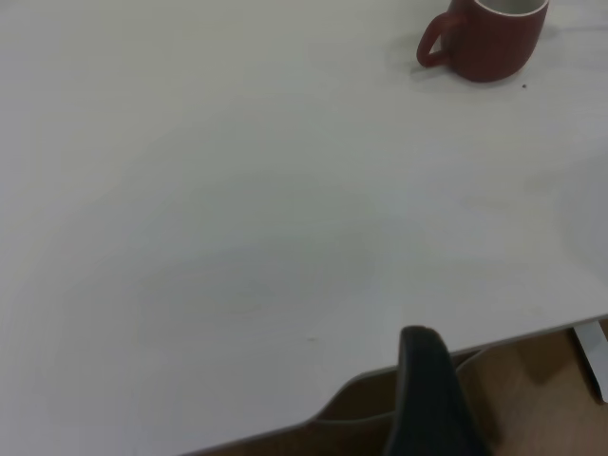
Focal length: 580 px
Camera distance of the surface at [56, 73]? About 57.6 centimeters from the camera.
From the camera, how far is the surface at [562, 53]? I'd say 61.2 centimeters.
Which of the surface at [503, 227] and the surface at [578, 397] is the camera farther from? I think the surface at [578, 397].
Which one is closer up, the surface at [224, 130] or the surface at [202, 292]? The surface at [202, 292], I think.
